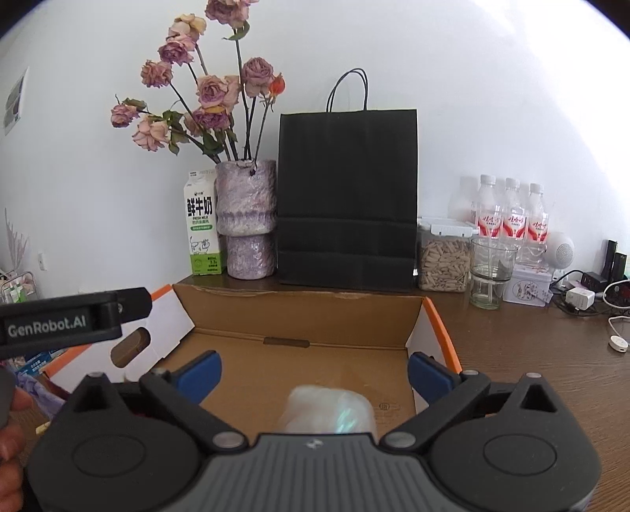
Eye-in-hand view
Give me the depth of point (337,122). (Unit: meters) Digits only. 0.462
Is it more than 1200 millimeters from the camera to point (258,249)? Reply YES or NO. NO
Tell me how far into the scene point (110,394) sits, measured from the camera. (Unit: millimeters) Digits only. 64
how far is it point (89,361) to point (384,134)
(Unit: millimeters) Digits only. 518
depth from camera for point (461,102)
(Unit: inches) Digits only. 18.3
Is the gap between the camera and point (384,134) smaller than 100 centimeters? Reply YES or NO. YES
